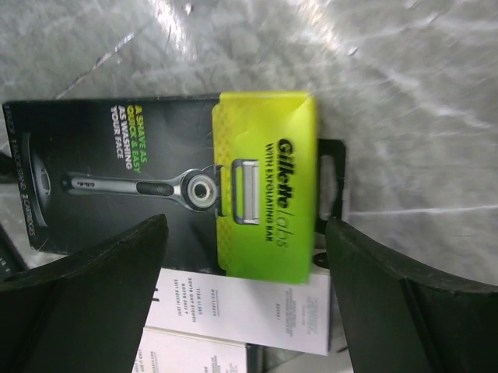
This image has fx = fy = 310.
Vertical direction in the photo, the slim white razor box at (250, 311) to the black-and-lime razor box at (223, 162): up.
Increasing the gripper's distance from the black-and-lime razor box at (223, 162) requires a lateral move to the right.
